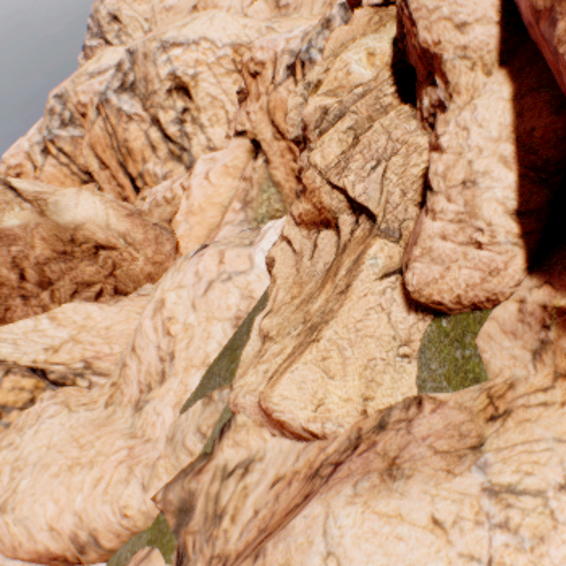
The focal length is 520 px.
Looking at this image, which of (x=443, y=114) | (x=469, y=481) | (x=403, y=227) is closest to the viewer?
(x=469, y=481)

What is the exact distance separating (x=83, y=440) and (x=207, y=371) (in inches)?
136

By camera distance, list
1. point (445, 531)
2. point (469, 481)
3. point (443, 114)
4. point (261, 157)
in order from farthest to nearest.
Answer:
1. point (261, 157)
2. point (443, 114)
3. point (469, 481)
4. point (445, 531)

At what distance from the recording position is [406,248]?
20.7 ft

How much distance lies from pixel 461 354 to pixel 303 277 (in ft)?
11.3

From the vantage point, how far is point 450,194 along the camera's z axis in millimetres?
5402

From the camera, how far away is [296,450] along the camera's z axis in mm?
7519

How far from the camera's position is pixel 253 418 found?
8.35 meters

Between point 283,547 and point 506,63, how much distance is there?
5.25 m

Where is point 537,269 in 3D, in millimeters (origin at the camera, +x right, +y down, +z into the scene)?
(2610, -142, 4983)

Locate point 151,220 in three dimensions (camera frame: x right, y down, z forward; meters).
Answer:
(-8.05, -4.02, 33.82)

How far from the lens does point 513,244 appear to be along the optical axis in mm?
5073

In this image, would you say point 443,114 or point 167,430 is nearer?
point 443,114

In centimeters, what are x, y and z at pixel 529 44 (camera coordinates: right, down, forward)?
(261, -253, 503)

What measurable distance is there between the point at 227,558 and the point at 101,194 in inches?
1016

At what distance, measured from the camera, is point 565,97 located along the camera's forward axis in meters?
4.58

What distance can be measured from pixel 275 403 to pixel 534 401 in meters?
3.68

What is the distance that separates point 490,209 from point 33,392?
16391 millimetres

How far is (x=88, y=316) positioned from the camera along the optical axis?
76.0ft

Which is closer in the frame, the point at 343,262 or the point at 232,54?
the point at 343,262

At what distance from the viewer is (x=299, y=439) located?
7.65 m

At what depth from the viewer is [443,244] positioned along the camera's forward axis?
552 centimetres
